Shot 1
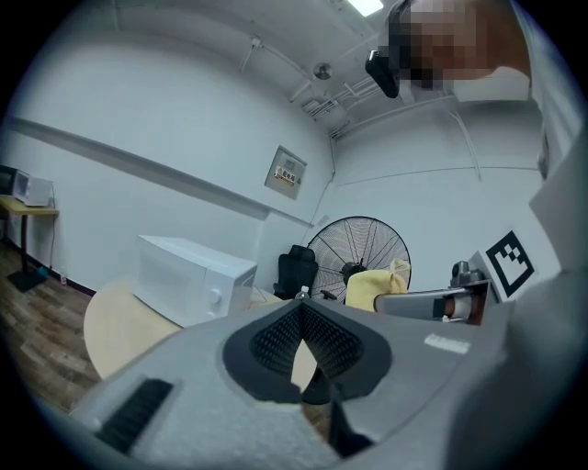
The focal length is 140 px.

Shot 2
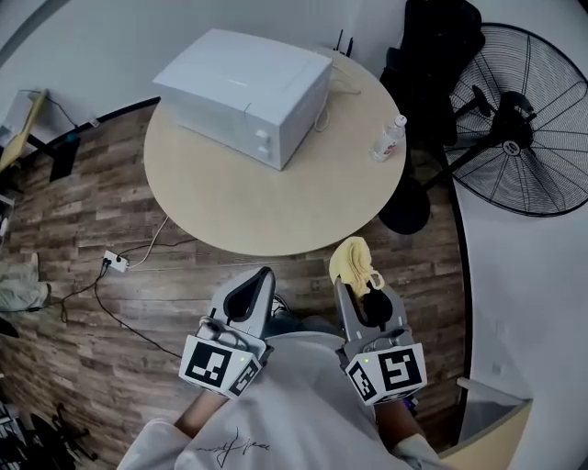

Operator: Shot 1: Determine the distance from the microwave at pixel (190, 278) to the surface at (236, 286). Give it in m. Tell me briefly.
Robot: About 0.15 metres.
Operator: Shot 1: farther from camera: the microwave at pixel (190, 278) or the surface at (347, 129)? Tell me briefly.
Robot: The surface at (347, 129) is the more distant one.
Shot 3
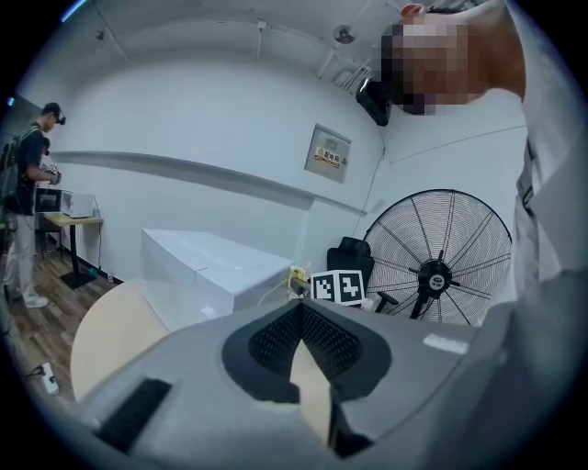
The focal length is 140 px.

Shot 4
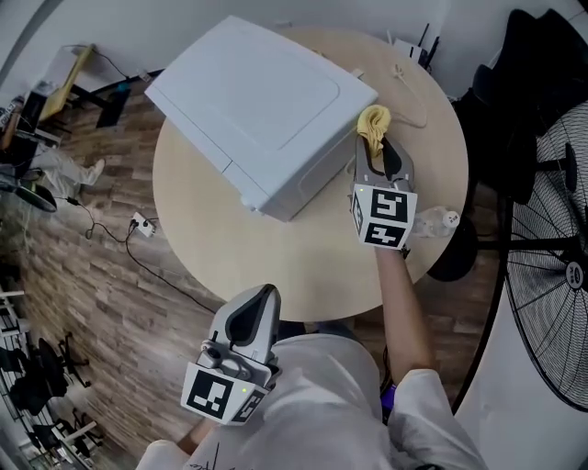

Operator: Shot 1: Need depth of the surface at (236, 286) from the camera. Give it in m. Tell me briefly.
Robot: The depth is 0.39 metres.
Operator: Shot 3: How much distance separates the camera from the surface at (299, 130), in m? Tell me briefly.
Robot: Close to 1.18 metres.
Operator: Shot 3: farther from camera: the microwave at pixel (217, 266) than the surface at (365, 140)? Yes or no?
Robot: No.
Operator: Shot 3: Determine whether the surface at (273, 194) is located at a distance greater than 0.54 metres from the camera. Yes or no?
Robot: Yes.
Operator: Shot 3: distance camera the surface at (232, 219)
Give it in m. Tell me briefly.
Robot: Approximately 1.23 metres.
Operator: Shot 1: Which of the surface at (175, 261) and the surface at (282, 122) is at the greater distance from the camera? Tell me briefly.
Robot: The surface at (282, 122) is deeper.
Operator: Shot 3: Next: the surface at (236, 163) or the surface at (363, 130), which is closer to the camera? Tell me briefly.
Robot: It looks like the surface at (236, 163) is nearer.
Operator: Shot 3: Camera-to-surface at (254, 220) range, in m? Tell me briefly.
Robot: Around 1.28 metres.
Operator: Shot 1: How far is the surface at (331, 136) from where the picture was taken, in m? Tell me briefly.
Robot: The camera is 1.96 metres from the surface at (331, 136).
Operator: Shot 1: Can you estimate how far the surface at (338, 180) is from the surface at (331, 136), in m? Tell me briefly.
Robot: Around 0.83 metres, point to point.
